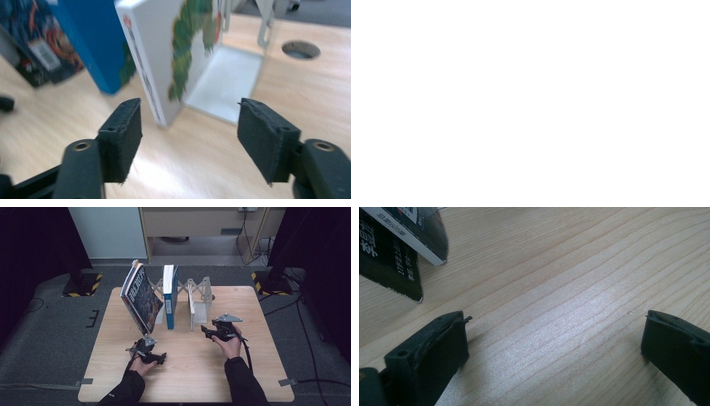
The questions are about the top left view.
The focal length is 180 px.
Operator: For this image, determine the depth of the spot at pixel <175, 47>.
Robot: About 16.7 centimeters
Operator: distance the spot at pixel <27, 47> and the white book @ <166, 58>
Robot: About 21.1 centimeters
Operator: What is the depth separation between the spot at pixel <186, 174> and the spot at pixel <55, 72>, the farther of the two?
Robot: About 10.7 centimeters
Operator: What depth does the camera see the white book @ <166, 58> at?
Robot: About 15.8 centimeters
Operator: I want to know how far the spot at pixel <320, 10> is from the camera.
Robot: About 147.2 centimeters
Operator: Guess how far the spot at pixel <168, 90> is from the lens.
Robot: About 17.9 centimeters
Operator: The spot at pixel <238, 99> — depth?
Robot: About 21.2 centimeters
